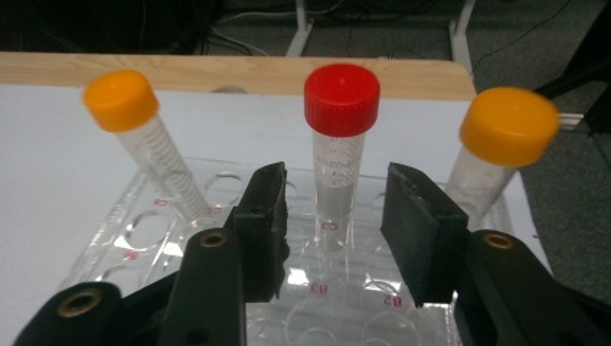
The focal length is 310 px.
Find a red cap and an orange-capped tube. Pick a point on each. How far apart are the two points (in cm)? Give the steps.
Red cap: pixel (342, 85), depth ~ 8.2 cm
Orange-capped tube: pixel (510, 126), depth ~ 7.7 cm
Offset in the image plane ~ 4.3 cm
Depth offset = 8.2 - 7.7 = 0.5 cm
Distance = sqrt(offset in the image plane**2 + depth offset**2) = sqrt(4.3**2 + 0.5**2) = 4.3 cm
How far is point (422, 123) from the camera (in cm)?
25.1
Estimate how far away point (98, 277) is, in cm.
18.8
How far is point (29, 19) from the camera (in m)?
1.19
